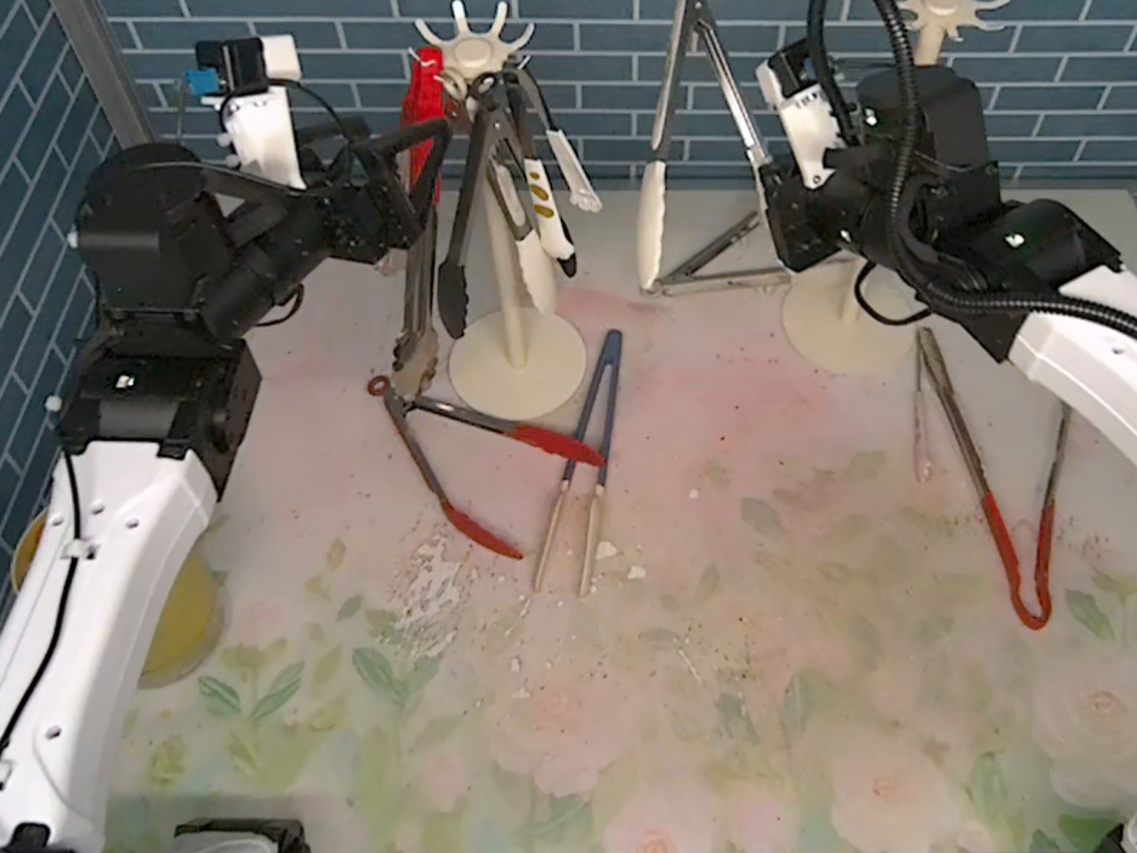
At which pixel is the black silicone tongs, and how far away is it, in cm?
(502, 109), 75.8 cm
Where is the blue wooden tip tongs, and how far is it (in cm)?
(612, 339), 108.4 cm
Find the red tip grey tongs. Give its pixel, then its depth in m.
(558, 444), 1.004 m
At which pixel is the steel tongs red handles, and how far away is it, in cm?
(1037, 614), 90.5 cm
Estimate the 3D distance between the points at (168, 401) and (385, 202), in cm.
16.6
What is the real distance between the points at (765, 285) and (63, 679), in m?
0.801
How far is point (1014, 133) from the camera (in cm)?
122.3
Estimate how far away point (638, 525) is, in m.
0.962
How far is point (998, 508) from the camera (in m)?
0.963
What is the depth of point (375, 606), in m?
0.909
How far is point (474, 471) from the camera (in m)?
0.995
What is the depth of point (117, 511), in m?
0.483
